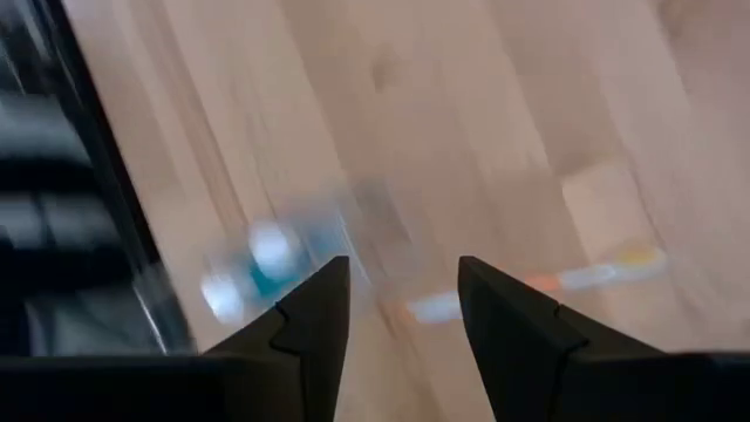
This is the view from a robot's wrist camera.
If the two vertical halves of the frame changed places, would the part of the tubes at (x=252, y=272) be found to the left of the centre line?
Answer:
no
If an object at the centre and the orange-marked toothbrush at (x=586, y=279) were listed from left to right, would the orange-marked toothbrush at (x=586, y=279) be listed after or before the centre object?
Answer:
after
